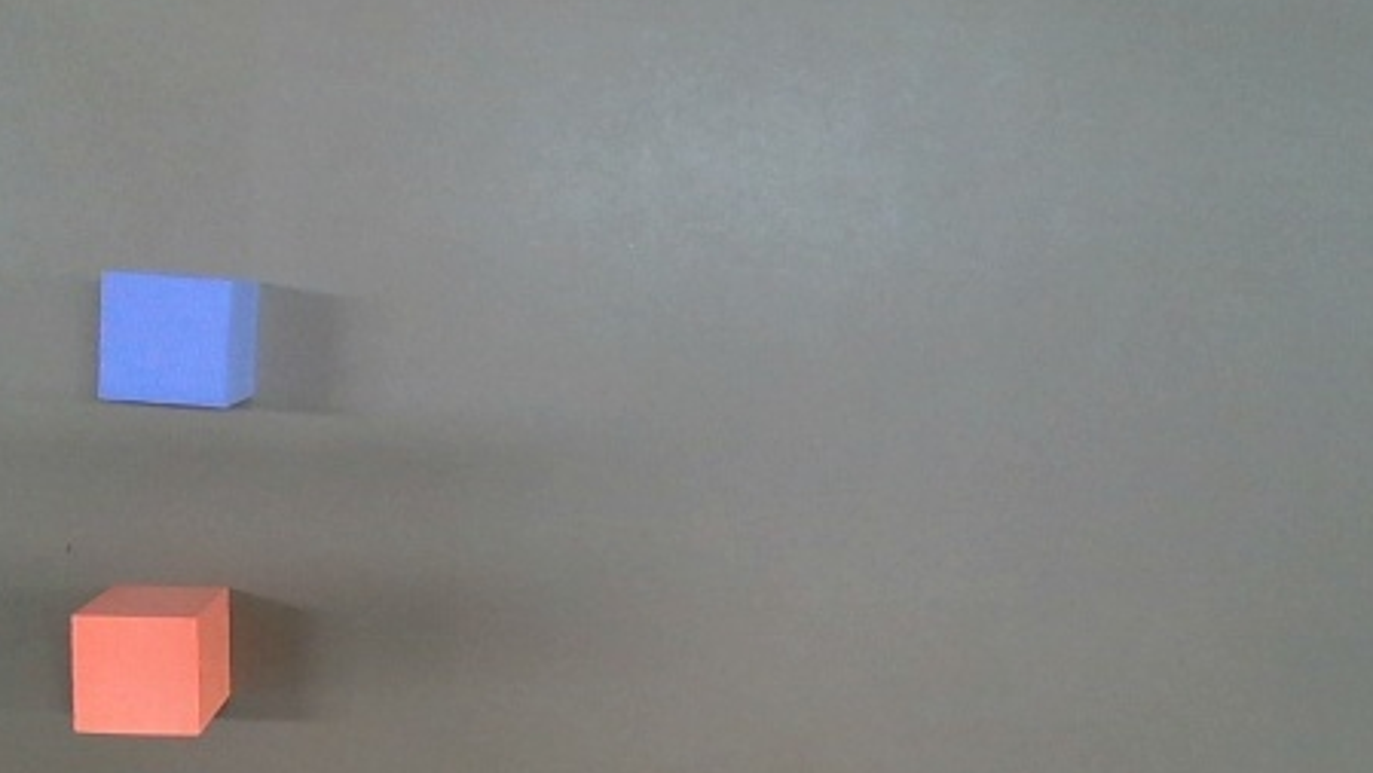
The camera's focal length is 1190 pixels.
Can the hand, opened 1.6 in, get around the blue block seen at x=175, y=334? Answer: no
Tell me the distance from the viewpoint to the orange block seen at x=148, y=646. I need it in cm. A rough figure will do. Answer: about 57 cm
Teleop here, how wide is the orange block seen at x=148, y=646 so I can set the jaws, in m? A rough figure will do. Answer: about 0.07 m
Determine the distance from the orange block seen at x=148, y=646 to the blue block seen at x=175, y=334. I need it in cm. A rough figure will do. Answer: about 15 cm
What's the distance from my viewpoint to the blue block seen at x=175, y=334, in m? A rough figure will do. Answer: about 0.55 m
